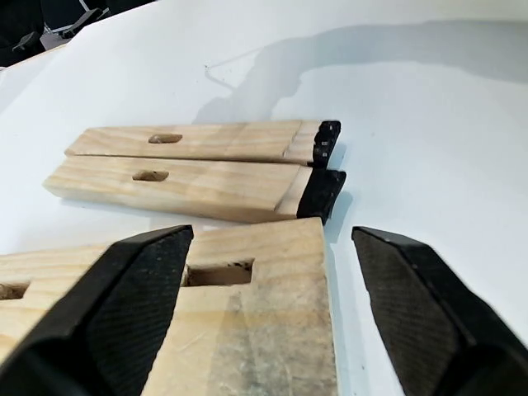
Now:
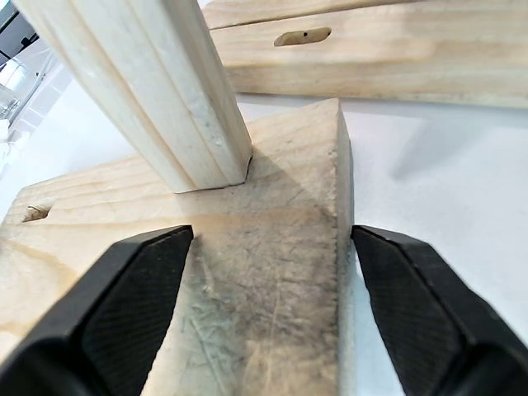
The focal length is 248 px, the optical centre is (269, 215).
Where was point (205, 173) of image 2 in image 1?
hidden
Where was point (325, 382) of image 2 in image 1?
out of view
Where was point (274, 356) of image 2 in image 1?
out of view
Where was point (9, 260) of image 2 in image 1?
out of view
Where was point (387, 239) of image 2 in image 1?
on the gripper
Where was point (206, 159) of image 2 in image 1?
hidden
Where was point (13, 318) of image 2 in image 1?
out of view
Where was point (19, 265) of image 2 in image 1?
out of view
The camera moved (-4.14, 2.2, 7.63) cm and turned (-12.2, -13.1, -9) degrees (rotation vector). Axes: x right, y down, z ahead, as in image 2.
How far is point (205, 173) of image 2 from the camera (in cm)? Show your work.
Same point in image 1: hidden, so can't triangulate
Depth ≈ 10.7 cm
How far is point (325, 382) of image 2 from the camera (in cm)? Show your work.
Same point in image 1: out of view, so can't triangulate
Depth ≈ 6.6 cm
